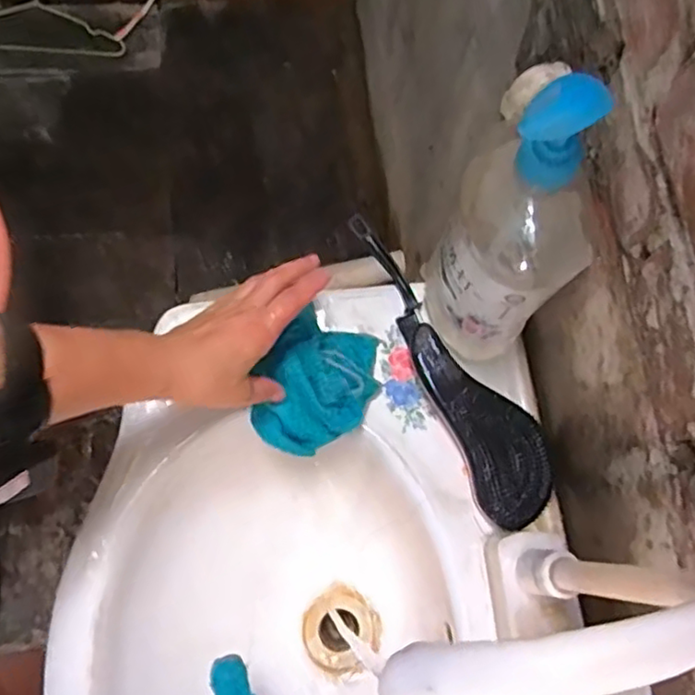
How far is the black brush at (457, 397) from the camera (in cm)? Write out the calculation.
Opposite edges: (358, 214), (506, 530)
True size across the view ≈ 29.8 cm
Size in pixels = √((506 − 358)² + (530 − 214)²) = 349 px
Focal length ≈ 650 px
Distance = focal length × true size / size in pixels = 650 × 29.8 / 349 = 55.5 cm
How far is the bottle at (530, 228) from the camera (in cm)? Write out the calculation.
Opposite edges: (586, 75), (469, 360)
True size across the view ≈ 21.3 cm
Size in pixels = √((586 − 469)² + (360 − 75)²) = 308 px
Distance = focal length × true size / size in pixels = 650 × 21.3 / 308 = 45.0 cm
